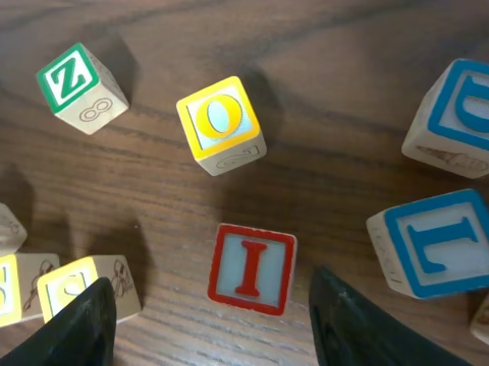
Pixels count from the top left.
**Is the red-faced cube near x=252, y=269 within 0.009 m of where the gripper's forward line would pass?**
Nope

**Using the yellow cube near x=3, y=304 as the anchor, say whether the red-faced cube near x=252, y=269 is right or left of it in the image.**
right

**In the direction the gripper is pointing, would moving 0.014 m take the fingertips beyond the red-faced cube near x=252, y=269?**
Nope

**Moving forward 0.027 m, would the gripper's fingertips stop short of the yellow cube near x=3, y=304?**
Yep

